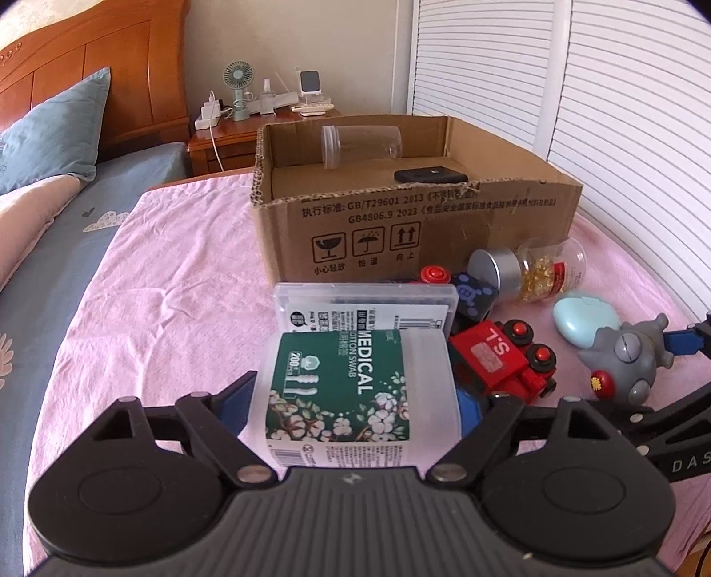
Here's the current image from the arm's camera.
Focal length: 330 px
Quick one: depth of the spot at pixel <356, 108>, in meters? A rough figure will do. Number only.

1.17

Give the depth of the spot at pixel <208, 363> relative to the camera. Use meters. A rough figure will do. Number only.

0.18

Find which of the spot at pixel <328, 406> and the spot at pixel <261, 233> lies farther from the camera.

spot at pixel <261, 233>

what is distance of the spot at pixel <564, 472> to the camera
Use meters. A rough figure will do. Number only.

0.05

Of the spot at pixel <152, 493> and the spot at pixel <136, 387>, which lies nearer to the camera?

spot at pixel <152, 493>

